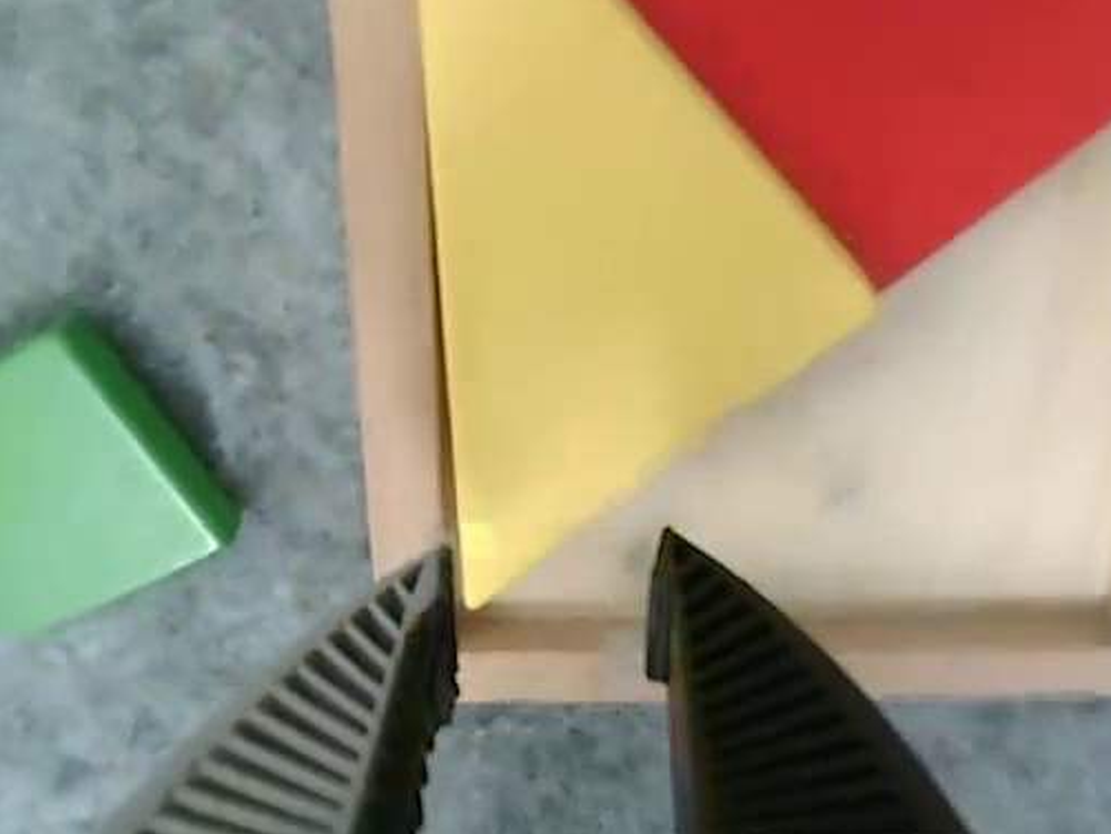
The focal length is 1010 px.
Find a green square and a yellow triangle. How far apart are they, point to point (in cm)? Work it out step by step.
Green square: at (43, 477), depth ≈ 13.5 cm
Yellow triangle: at (608, 253), depth ≈ 11.2 cm
Gap across the image ≈ 7.8 cm
Depth gap = 13.5 - 11.2 = 2.3 cm
Distance = √(gap across the image² + depth gap²) = √(7.8² + 2.3²) = 8.1 cm
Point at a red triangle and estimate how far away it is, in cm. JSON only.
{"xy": [919, 54], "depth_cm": 10.2}
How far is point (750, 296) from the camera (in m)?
0.113
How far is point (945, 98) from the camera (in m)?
0.104
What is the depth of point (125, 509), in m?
0.137
